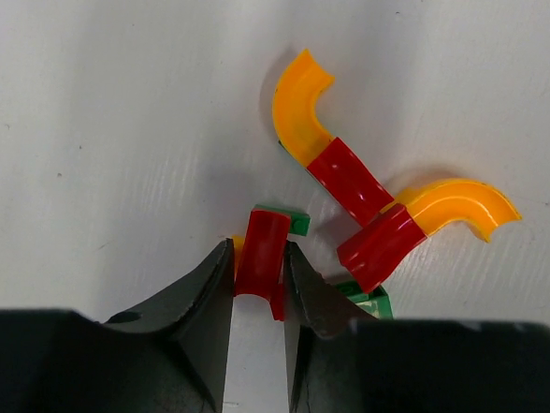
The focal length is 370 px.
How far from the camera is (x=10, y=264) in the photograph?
16.4cm

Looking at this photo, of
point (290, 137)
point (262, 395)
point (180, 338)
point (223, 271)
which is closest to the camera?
point (180, 338)

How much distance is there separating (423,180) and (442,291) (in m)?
0.051

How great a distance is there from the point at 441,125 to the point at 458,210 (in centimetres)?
3.9

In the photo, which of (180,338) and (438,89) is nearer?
(180,338)

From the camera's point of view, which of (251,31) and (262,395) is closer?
(251,31)

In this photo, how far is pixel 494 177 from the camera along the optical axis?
155 millimetres

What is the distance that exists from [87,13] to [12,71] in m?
0.040

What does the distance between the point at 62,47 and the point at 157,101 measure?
0.148 ft

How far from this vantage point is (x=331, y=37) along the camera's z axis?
147 millimetres

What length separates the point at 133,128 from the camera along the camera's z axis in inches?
6.07

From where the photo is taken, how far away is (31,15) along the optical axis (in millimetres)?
148

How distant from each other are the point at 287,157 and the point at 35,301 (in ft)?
0.436

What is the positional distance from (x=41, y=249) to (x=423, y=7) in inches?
7.58

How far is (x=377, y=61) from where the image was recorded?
148mm

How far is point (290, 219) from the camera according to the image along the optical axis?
0.146 m

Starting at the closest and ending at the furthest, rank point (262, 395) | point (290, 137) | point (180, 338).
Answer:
point (180, 338) < point (290, 137) < point (262, 395)

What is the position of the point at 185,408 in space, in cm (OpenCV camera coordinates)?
(-1.9, 4.2, 7.5)

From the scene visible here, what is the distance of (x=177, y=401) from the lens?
0.069m

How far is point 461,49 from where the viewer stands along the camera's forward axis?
14.7 centimetres

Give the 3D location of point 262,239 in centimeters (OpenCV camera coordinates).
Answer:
(-0.5, 1.3, 14.2)

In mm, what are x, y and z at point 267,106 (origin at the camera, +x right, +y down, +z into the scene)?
(-3, -41, 152)

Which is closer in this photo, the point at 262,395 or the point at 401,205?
the point at 401,205
